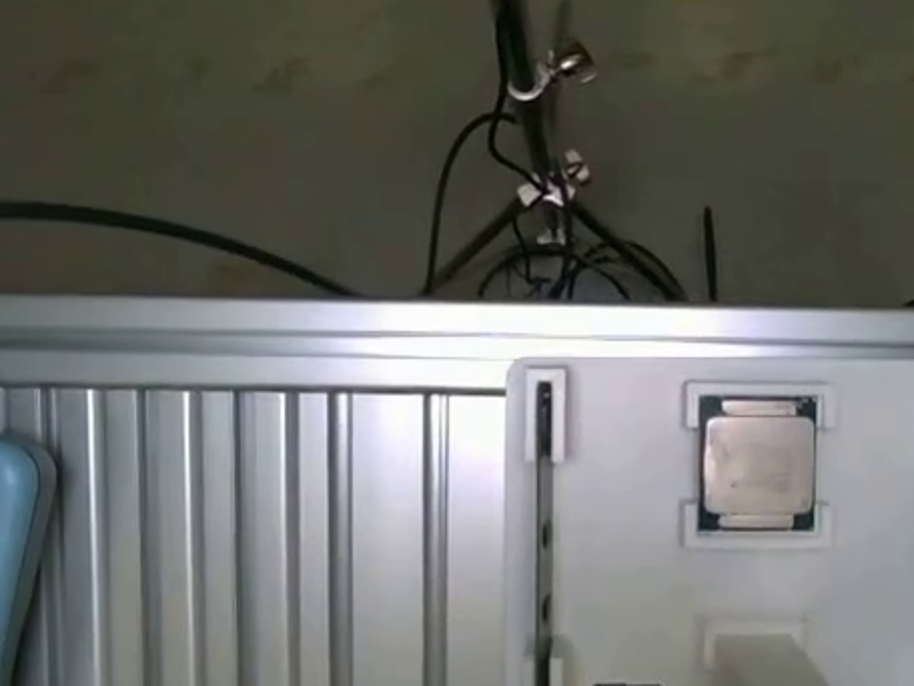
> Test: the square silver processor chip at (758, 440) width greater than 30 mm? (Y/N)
Y
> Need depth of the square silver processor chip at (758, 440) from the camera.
I'd say 30.1 cm.
